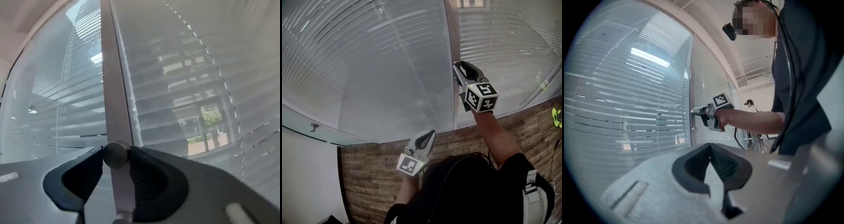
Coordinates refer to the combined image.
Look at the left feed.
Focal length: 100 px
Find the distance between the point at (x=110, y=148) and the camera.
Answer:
10.4 cm.
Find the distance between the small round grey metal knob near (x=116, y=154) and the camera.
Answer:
10.5 cm.
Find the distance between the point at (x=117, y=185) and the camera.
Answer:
11.0 cm.
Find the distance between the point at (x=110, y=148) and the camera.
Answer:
10.4 cm.
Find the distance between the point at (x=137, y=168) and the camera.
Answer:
9.6 cm.
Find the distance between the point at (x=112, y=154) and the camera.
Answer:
10.4 cm.
